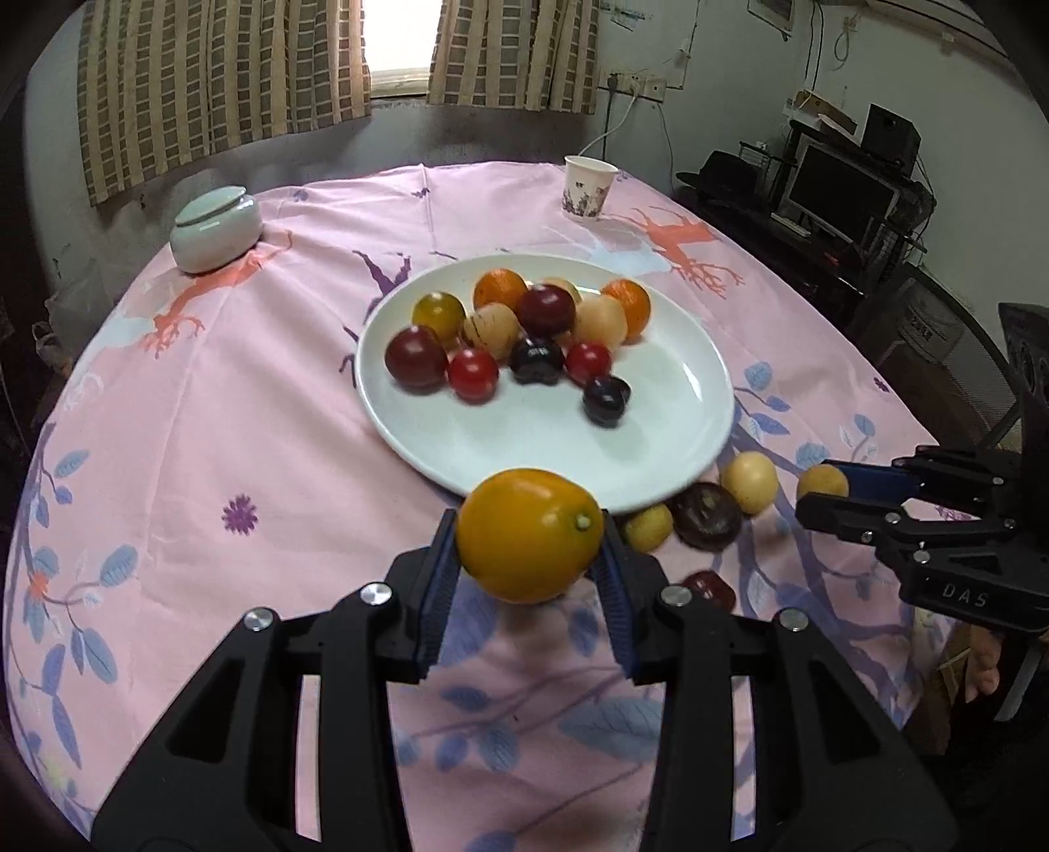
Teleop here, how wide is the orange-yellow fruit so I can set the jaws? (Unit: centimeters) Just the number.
3.6
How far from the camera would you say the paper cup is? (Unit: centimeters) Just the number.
45.6
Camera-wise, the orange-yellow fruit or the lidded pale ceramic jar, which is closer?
orange-yellow fruit
